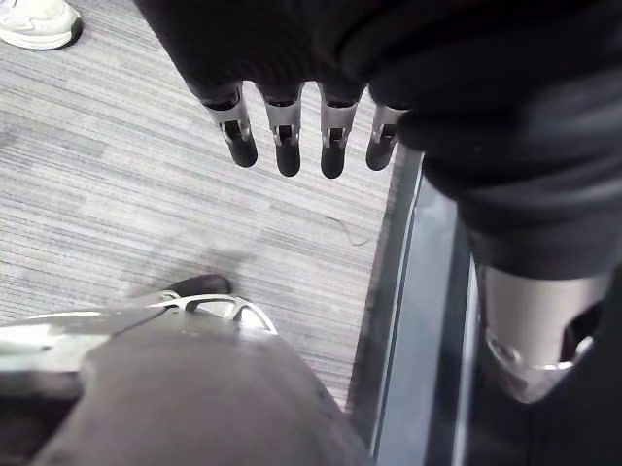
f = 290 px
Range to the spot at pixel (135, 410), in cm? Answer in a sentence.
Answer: From the lens, the spot at pixel (135, 410) is about 8.0 centimetres away.
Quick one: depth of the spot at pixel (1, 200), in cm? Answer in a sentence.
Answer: The spot at pixel (1, 200) sits 49.0 centimetres from the camera.
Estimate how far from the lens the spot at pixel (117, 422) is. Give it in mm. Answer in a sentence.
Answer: In camera coordinates, the spot at pixel (117, 422) has a depth of 75 millimetres.
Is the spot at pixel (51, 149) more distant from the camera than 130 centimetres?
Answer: No
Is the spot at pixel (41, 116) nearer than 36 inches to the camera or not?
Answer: Yes
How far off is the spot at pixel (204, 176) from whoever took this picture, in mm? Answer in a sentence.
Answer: Looking through the camera, the spot at pixel (204, 176) is about 590 millimetres away.
